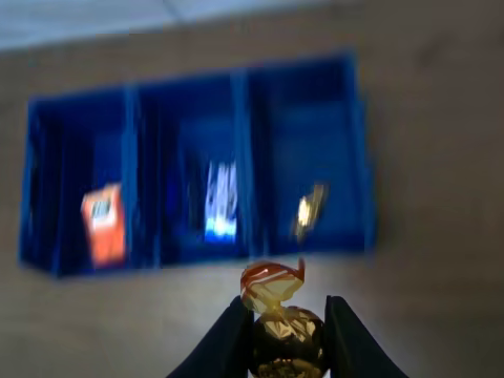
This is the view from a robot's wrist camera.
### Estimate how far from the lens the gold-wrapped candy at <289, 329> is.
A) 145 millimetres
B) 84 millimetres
B) 84 millimetres

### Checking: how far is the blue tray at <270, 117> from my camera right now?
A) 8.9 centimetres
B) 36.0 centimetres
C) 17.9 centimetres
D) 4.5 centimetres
B) 36.0 centimetres

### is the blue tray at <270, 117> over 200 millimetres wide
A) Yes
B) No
B) No

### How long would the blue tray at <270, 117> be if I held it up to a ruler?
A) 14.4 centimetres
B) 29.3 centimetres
B) 29.3 centimetres

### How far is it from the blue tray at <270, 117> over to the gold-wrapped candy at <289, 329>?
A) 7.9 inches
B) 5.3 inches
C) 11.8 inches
C) 11.8 inches

